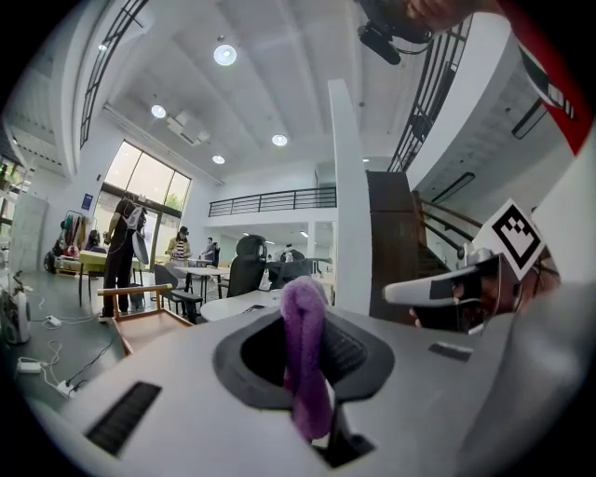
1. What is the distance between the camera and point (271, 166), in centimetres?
526.7 cm.
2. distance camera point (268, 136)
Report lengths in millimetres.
4098 mm.
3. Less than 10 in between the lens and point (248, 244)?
No.
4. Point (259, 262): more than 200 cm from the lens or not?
No.
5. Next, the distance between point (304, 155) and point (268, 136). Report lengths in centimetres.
147.1 cm.
